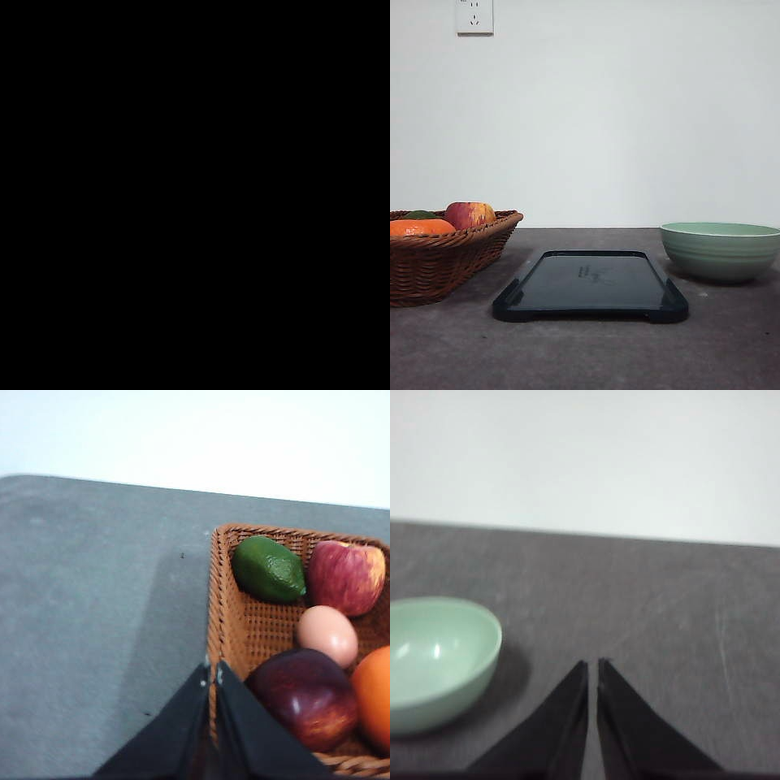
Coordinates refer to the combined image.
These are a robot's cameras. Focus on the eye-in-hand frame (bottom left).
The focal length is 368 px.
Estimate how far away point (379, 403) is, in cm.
64.2
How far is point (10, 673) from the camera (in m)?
0.28
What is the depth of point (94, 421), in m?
0.65
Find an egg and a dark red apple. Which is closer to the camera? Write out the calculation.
Egg: pixel (328, 634), depth ≈ 28.2 cm
Dark red apple: pixel (307, 697), depth ≈ 20.1 cm
Depths: 20.1 < 28.2
Closer: dark red apple
